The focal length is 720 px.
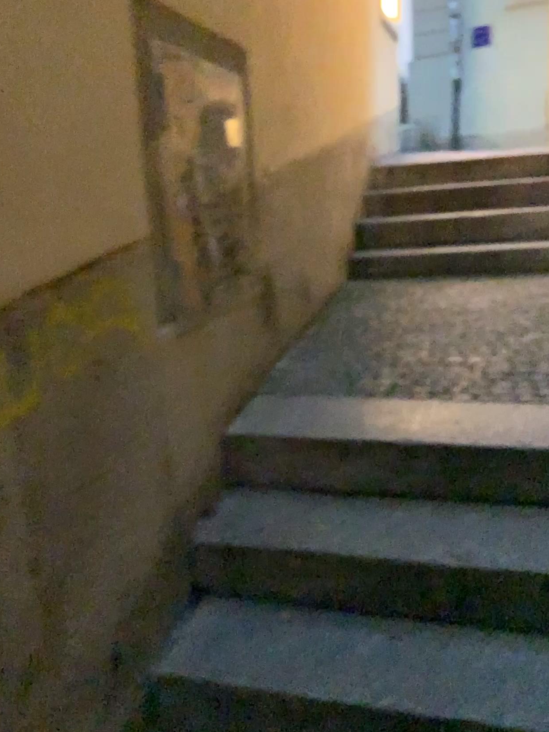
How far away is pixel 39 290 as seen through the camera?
4.41ft

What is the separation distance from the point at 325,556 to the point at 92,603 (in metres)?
0.61

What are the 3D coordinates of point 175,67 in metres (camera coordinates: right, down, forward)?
(-0.28, -0.84, 2.01)

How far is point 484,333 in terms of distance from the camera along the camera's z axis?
3071 millimetres

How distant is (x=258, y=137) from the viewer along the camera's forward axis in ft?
9.57

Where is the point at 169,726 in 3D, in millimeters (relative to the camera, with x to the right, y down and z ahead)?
(-243, 831, 1674)

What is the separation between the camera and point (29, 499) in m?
1.33

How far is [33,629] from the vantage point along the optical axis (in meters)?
1.35

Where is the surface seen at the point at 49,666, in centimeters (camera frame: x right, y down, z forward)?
(-44, 59, 141)

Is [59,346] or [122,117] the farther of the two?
[122,117]

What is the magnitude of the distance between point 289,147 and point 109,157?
1.94 meters

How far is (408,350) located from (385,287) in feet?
4.12

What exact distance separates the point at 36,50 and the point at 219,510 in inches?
51.3

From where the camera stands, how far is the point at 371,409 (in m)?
2.34

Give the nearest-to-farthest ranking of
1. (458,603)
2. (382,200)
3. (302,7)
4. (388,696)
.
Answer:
1. (388,696)
2. (458,603)
3. (302,7)
4. (382,200)

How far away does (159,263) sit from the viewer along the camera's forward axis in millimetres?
1928

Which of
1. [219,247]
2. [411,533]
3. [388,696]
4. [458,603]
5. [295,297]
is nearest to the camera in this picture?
[388,696]

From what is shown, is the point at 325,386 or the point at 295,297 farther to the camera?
the point at 295,297

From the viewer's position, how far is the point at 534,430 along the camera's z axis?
6.88 ft

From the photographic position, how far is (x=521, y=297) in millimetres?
3626

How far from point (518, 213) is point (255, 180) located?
2.30 m

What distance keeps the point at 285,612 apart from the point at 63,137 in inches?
50.3

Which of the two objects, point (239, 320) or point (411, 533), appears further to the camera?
point (239, 320)
